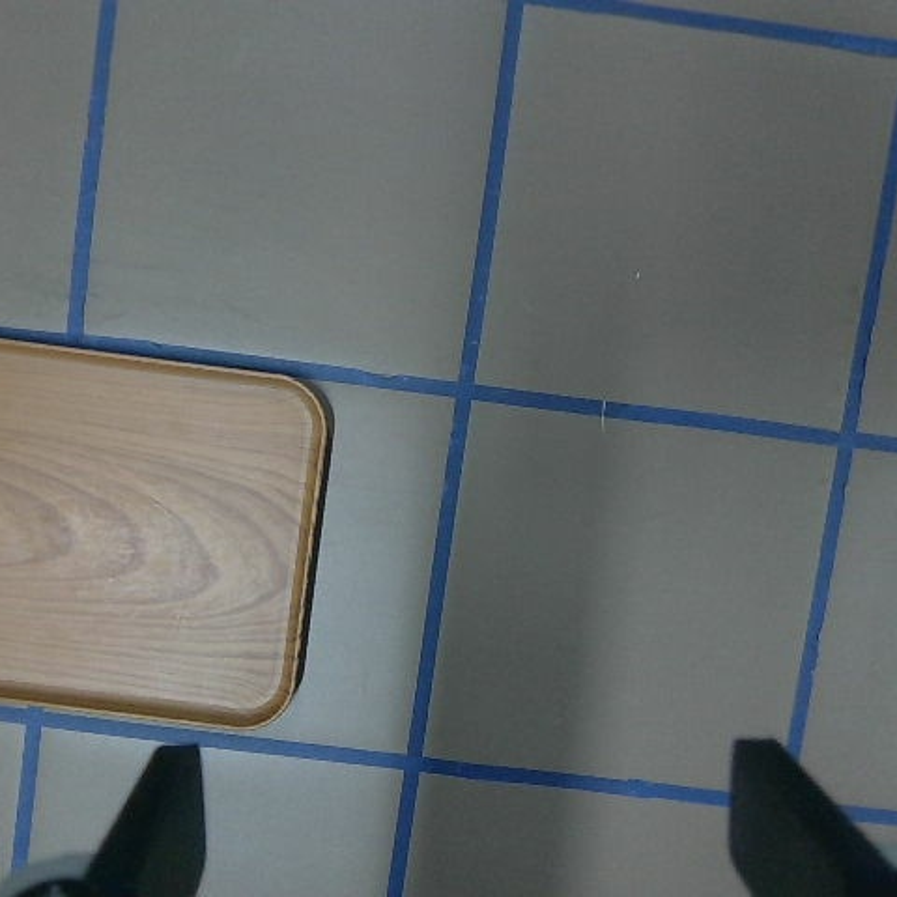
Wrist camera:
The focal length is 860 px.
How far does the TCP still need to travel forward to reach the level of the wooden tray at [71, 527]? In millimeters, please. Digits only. 377
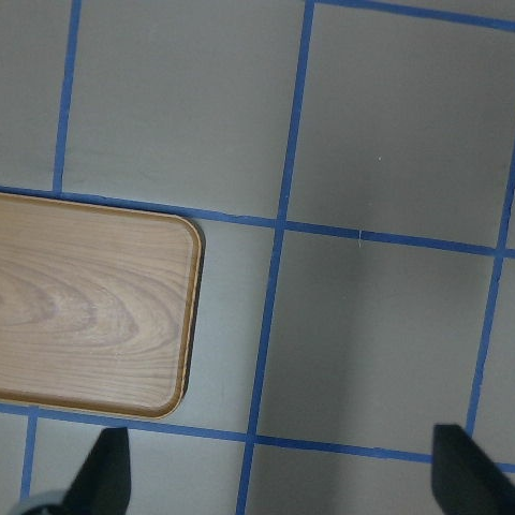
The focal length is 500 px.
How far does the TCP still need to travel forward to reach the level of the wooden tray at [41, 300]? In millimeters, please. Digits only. 377
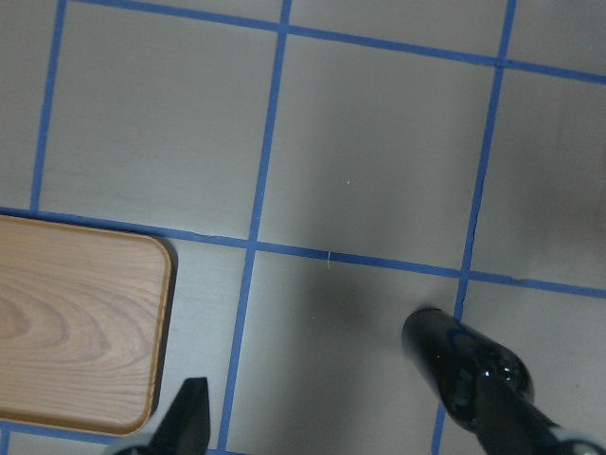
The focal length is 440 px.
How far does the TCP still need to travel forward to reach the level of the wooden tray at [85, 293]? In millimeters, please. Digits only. 321
